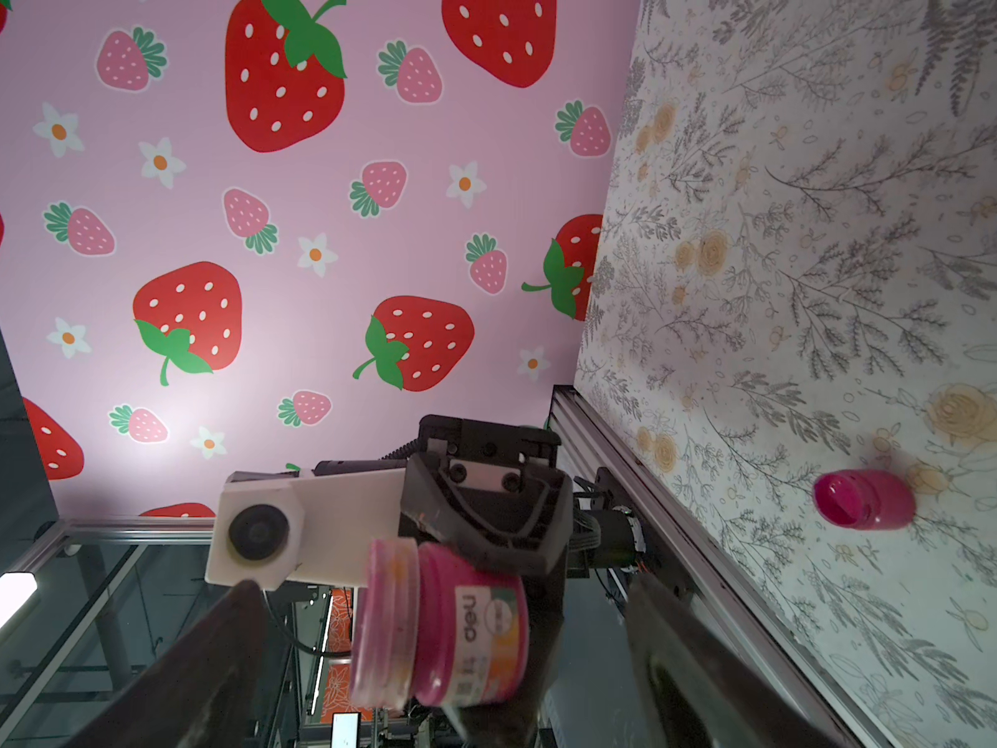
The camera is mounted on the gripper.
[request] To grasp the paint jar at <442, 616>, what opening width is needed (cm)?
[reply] 4
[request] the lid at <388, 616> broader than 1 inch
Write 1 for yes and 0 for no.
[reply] 0
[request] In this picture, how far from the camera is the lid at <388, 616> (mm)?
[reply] 88
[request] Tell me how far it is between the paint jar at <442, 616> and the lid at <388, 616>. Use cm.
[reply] 1
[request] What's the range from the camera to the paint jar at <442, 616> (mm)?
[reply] 90
